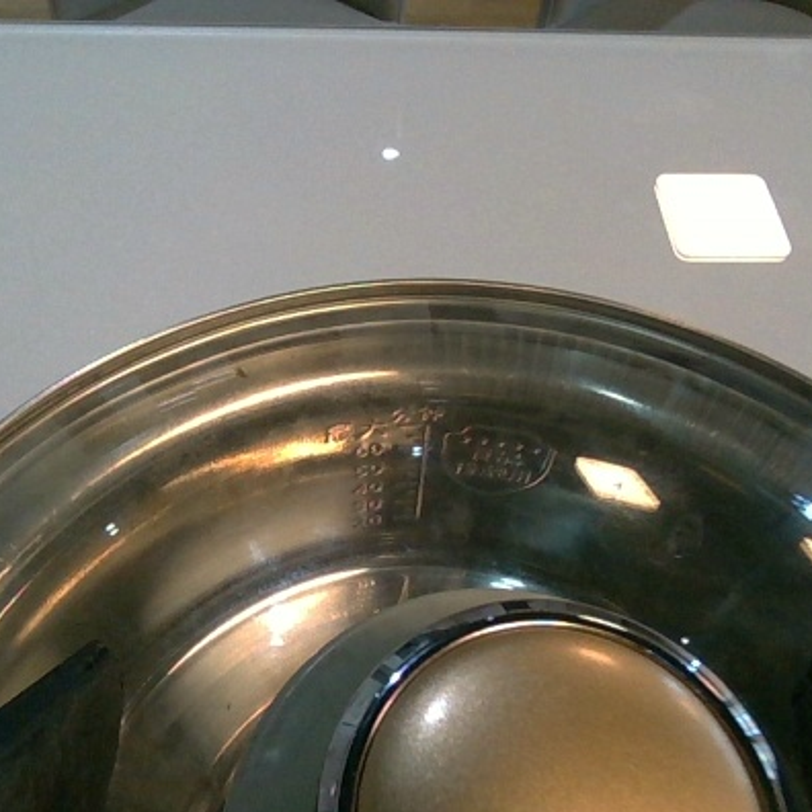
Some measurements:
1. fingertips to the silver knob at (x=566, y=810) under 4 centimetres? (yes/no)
Yes.
